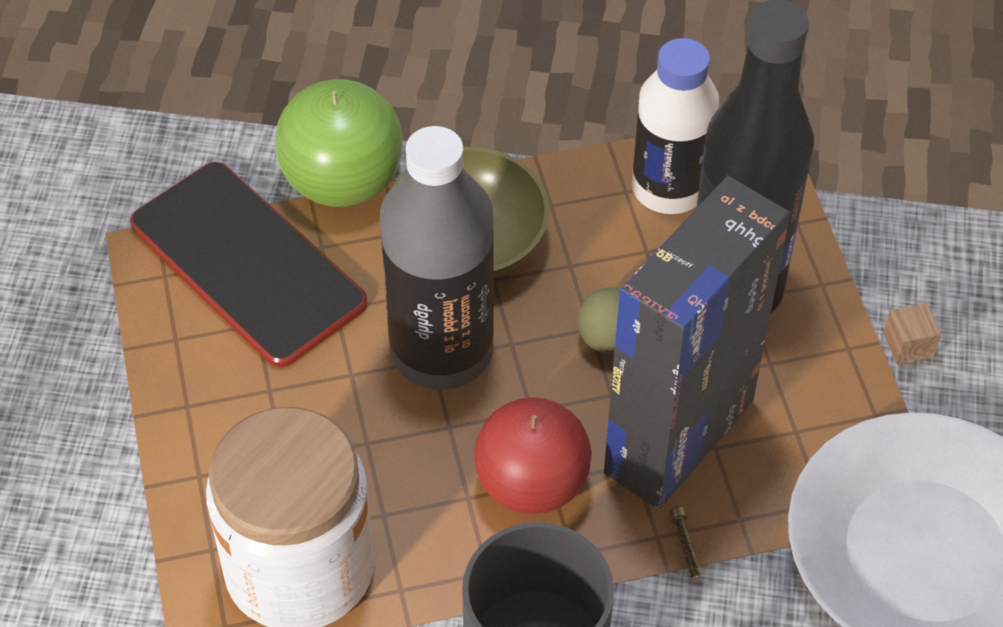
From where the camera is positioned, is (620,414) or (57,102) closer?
(620,414)

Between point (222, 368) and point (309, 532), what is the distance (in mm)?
210

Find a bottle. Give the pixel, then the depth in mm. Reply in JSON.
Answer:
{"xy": [438, 265], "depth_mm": 1080}

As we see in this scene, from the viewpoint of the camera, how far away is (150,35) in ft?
7.456

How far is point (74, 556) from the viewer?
1114 mm

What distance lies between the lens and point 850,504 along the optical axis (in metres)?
1.128

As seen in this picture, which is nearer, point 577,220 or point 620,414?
point 620,414

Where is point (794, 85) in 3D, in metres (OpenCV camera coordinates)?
(0.156, -0.122, 1.063)

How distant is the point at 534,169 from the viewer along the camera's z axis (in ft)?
4.191

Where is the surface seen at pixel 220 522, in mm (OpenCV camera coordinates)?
(-144, 107, 1023)

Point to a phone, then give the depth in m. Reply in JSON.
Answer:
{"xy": [248, 263], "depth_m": 1.222}

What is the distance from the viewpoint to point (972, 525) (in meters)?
1.122

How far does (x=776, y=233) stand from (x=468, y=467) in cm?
23.8

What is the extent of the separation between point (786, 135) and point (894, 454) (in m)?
0.199

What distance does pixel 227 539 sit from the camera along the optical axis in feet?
3.349

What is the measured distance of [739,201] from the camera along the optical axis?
1.032 meters

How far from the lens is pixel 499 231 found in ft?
4.078

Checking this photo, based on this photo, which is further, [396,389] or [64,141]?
[64,141]

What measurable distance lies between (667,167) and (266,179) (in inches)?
10.11
